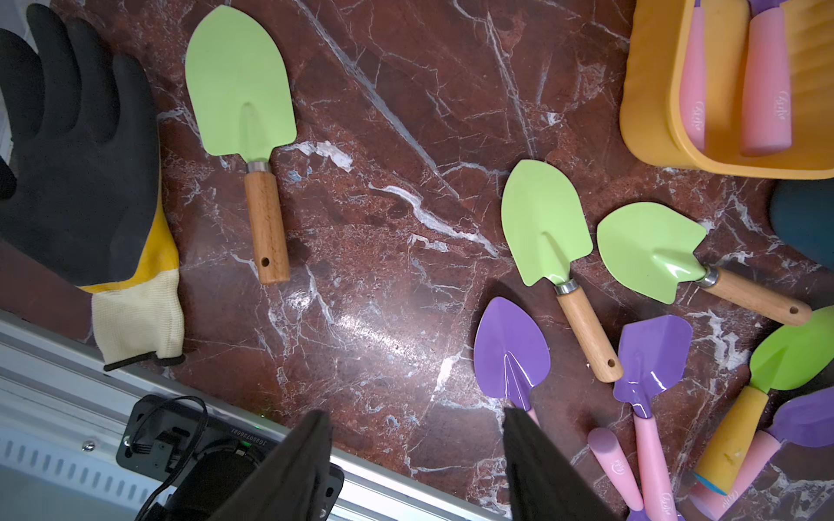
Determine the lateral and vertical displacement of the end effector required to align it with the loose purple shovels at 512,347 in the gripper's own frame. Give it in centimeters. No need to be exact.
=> right: 9 cm / down: 10 cm
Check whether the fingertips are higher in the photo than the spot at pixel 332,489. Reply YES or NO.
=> YES
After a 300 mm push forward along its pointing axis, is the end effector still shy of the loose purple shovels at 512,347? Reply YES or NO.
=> NO
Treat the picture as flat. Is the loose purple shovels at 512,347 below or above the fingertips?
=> above
